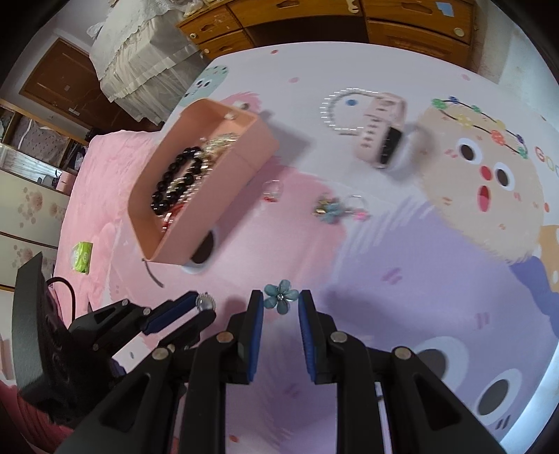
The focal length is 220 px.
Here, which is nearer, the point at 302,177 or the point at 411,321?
the point at 411,321

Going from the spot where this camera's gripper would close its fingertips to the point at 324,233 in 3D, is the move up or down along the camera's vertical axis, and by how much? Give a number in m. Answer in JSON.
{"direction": "up", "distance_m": 0.042}

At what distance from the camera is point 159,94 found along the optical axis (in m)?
1.068

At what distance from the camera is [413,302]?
133 millimetres

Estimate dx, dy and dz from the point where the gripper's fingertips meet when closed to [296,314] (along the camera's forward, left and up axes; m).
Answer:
(0.037, -0.012, -0.023)

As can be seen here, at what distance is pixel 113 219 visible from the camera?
586 millimetres

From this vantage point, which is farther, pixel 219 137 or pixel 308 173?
pixel 219 137

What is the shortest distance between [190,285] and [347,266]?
0.163 meters

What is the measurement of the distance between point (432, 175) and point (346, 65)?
0.178 metres

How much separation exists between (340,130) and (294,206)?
0.088 metres

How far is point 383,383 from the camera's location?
61 millimetres

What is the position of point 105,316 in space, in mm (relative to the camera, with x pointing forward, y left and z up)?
(134, 156, -68)

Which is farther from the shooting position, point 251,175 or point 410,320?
point 251,175

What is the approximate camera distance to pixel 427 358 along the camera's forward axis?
118 millimetres

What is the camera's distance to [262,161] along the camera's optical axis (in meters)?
0.201

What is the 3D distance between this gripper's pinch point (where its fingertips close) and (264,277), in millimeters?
56

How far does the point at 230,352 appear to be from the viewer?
7.3 cm

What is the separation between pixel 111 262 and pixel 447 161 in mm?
509

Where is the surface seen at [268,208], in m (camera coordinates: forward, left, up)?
(0.194, 0.011, 0.029)

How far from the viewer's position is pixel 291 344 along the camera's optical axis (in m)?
0.163

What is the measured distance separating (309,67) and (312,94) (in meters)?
0.062

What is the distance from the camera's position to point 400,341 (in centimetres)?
13.0

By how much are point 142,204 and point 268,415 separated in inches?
11.64

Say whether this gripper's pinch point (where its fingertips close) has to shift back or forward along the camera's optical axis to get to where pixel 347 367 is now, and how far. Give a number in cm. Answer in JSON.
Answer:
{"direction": "back", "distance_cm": 6.8}

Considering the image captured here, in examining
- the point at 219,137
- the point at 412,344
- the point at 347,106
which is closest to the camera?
the point at 412,344

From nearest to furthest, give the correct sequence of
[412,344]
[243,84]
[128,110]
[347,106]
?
[412,344]
[347,106]
[243,84]
[128,110]

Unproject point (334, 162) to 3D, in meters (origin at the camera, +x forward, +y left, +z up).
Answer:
(0.177, -0.048, 0.069)
